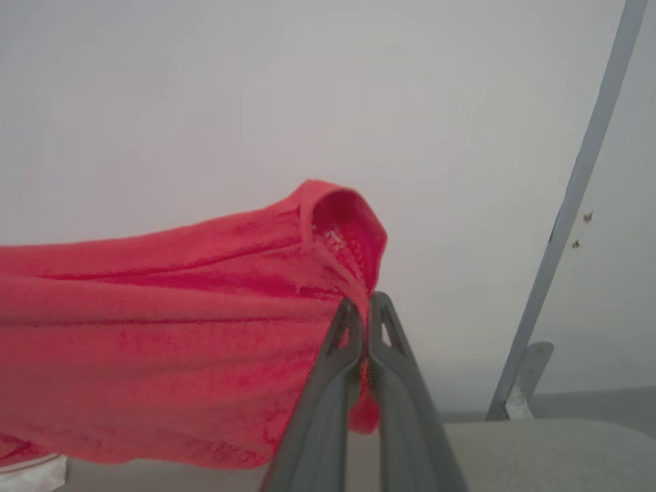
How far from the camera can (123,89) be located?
0.900 feet

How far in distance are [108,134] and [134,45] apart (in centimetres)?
7.5

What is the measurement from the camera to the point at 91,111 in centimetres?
28.1

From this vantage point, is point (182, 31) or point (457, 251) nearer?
point (182, 31)

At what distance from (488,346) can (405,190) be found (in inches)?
10.44

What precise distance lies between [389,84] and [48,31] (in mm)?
287

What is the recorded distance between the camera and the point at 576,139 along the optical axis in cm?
29.8

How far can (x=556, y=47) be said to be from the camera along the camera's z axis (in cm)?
25.7

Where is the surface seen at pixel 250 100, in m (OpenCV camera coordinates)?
(-0.063, -0.119, 0.280)

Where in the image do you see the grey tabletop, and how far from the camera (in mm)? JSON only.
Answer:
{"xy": [570, 450], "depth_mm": 304}

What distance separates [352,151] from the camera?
11.89 inches

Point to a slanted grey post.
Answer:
(562, 226)

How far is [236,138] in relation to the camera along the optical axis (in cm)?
29.5

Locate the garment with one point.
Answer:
(126, 329)

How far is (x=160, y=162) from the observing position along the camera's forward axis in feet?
1.00

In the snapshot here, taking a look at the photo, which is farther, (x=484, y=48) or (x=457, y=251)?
(x=457, y=251)

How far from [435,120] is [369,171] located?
0.241 feet

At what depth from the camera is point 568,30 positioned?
0.25 m

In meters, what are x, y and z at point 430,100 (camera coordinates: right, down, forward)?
(0.087, -0.124, 0.279)
